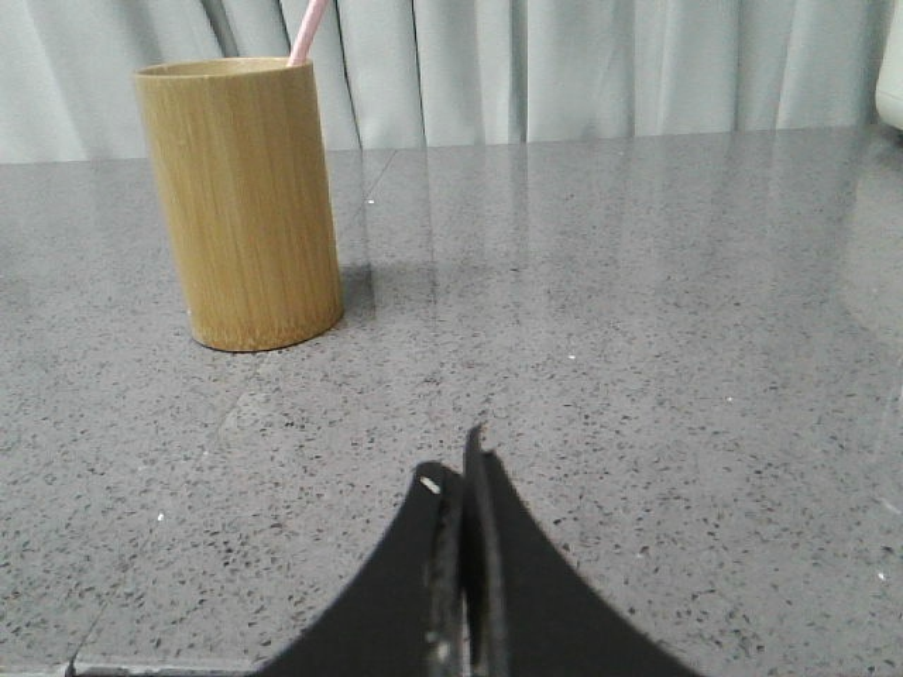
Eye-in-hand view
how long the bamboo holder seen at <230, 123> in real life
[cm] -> about 15.0 cm
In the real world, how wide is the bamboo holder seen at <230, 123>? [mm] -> about 76 mm
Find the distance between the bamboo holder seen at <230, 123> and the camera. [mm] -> about 297 mm
